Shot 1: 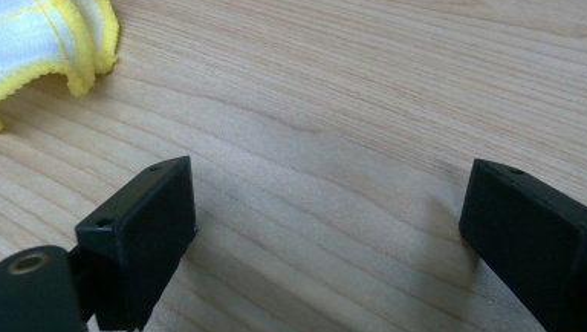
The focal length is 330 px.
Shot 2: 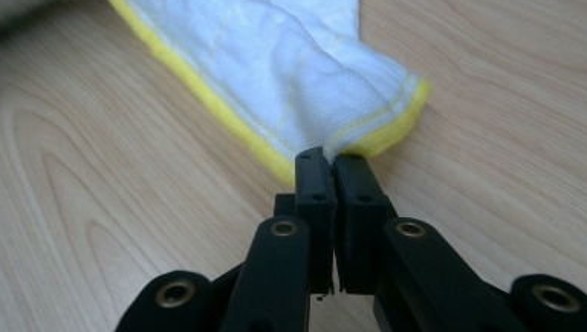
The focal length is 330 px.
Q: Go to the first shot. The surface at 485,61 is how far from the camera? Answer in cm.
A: 13.0 cm
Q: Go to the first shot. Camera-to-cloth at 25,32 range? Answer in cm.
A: 11.1 cm
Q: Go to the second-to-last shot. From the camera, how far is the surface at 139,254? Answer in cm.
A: 6.3 cm
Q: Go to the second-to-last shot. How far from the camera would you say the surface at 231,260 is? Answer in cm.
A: 9.7 cm
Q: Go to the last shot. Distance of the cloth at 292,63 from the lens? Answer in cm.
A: 14.4 cm
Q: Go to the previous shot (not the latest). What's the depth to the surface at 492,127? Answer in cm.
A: 11.6 cm
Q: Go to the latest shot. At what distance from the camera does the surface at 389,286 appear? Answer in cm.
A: 7.3 cm
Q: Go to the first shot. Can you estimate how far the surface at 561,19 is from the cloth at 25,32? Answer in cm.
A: 20.9 cm
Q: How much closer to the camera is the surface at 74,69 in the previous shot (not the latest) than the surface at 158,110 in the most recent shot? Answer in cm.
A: 5.3 cm
